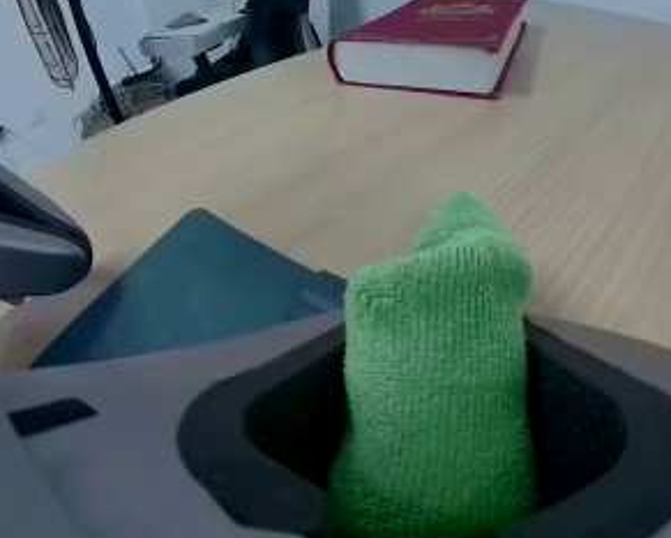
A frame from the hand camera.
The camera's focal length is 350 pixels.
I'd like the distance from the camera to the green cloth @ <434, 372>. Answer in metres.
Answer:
That's 0.081m.
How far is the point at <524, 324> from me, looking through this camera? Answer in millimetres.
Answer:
92mm from the camera.
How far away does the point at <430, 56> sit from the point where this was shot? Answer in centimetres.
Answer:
Close to 25.9cm.
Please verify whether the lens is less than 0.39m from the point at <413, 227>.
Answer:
Yep.
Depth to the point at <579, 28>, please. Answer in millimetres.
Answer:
The camera is 358mm from the point at <579, 28>.
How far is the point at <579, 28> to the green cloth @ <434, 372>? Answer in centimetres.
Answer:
approx 58.0cm
